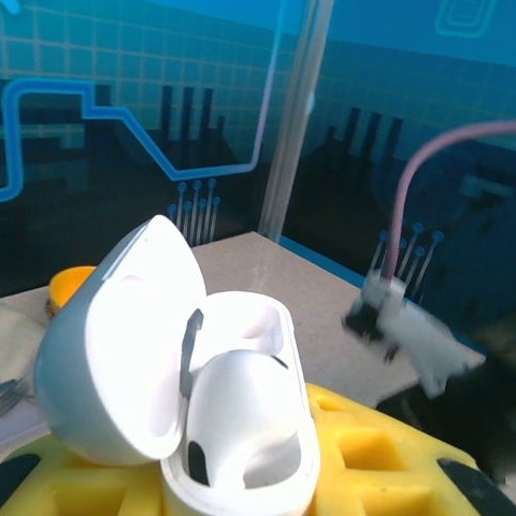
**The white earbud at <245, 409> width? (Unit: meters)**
The white earbud at <245, 409>: about 0.014 m.

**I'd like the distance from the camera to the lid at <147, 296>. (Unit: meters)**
Depth: 0.065 m.

